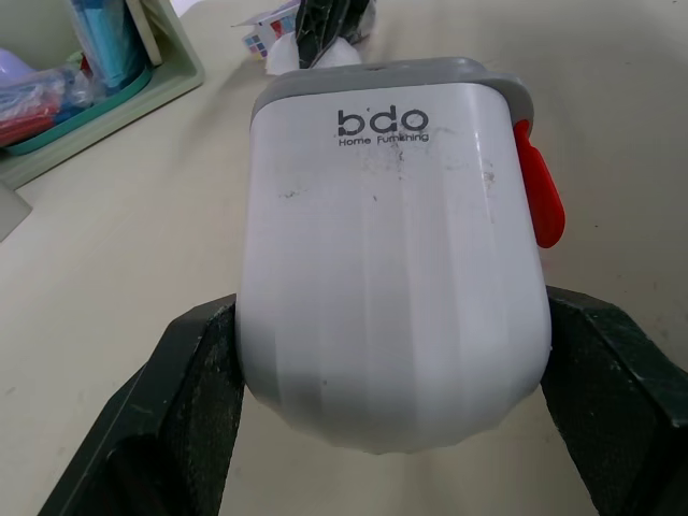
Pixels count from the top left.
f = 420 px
Estimate how far from the lens pixel (481, 389) is. -> The depth is 6.9 cm.
How far is pixel (362, 204) from where the picture was taken? -> I'd say 8.1 cm.
How much distance separates the camera from pixel (8, 142)? -> 45.6 cm from the camera.
Estimate the camera's range to pixel (185, 67). -> 44.4 cm from the camera.
